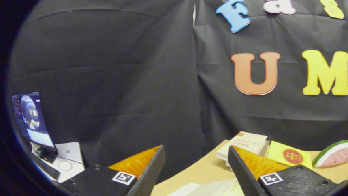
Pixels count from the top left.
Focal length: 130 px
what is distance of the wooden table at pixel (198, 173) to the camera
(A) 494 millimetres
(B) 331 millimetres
A
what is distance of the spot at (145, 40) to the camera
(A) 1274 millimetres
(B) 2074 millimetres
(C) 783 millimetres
C
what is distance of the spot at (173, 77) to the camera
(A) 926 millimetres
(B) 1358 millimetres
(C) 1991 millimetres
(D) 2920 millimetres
A
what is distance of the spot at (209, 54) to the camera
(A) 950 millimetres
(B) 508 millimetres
A
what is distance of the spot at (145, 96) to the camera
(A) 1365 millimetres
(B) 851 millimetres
B
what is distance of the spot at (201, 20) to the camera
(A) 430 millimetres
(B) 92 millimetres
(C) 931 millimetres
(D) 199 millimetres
C
